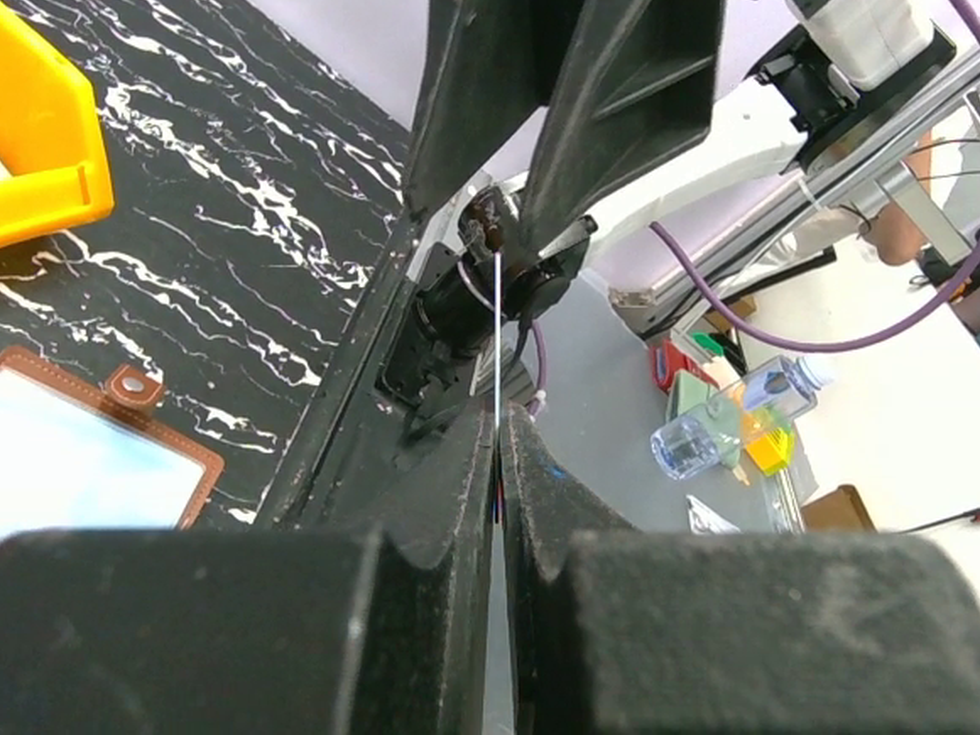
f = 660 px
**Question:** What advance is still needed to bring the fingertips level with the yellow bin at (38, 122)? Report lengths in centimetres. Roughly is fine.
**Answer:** Approximately 21 centimetres.

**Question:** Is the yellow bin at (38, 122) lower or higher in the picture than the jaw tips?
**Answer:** Higher.

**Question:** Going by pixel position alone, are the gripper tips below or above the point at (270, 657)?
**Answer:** Above.

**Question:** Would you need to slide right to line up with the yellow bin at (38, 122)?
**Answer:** no

